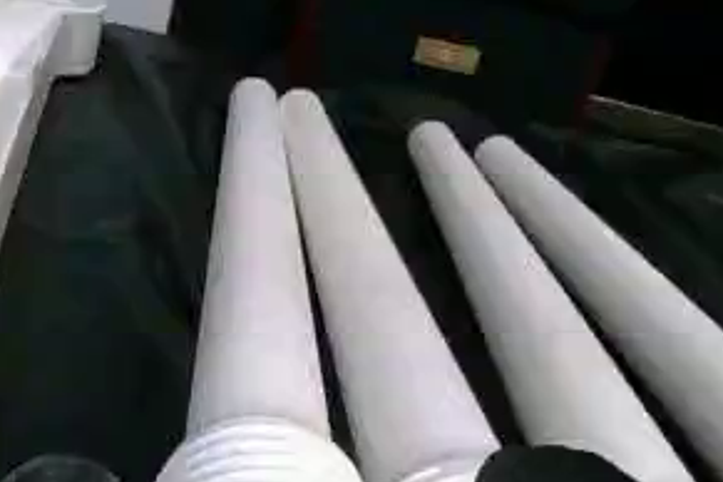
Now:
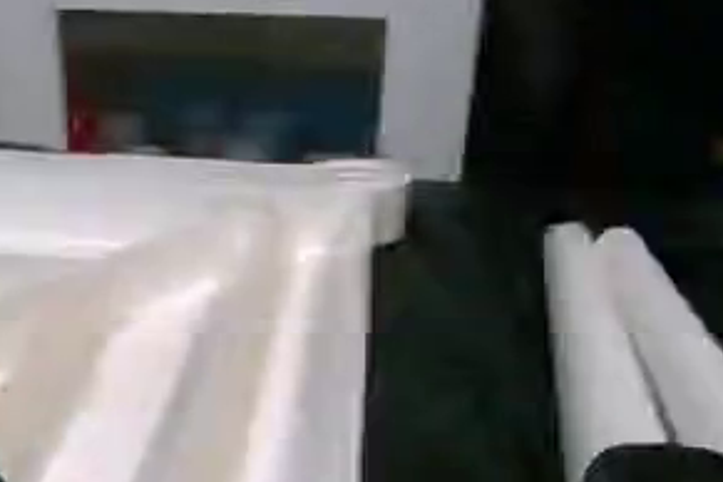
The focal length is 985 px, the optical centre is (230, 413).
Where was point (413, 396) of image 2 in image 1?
[69, 213]
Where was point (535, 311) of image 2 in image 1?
[209, 156]
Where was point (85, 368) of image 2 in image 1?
out of view
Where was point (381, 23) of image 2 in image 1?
out of view
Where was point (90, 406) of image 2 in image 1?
out of view
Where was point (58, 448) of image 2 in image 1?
out of view
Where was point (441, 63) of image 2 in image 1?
out of view
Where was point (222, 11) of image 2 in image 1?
out of view
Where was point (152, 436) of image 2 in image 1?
out of view
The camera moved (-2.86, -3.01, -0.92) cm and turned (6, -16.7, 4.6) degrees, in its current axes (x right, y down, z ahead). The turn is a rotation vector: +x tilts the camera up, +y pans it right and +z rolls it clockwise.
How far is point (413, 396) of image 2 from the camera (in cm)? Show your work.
In image 1: (69, 213)
Lens distortion: small
With the camera's turn undone = (69, 213) rotated by (-6, 16.7, -4.6) degrees = (347, 322)
Parallax in y = 322 − 396 = -74 px
Pixels from centre = 322 − 413 = -91 px
Depth = (focal length × move down − pixels from centre × move ahead) / parallax = (985 × (-3.01) − (-91) × (-0.92)) / (-74) = (-2964.85 − 83.72) / (-74) = -3048.57 / (-74) = 41.2 cm
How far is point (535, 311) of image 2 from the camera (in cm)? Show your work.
In image 1: (209, 156)
Lens distortion: small
With the camera's turn undone = (209, 156) rotated by (-6, 16.7, -4.6) degrees = (483, 248)
Parallax in y = 248 − 311 = -63 px
Pixels from centre = 248 − 413 = -165 px
Depth = (focal length × move down − pixels from centre × move ahead) / parallax = (985 × (-3.01) − (-165) × (-0.92)) / (-63) = (-2964.85 − 151.8) / (-63) = -3116.65 / (-63) = 49.5 cm
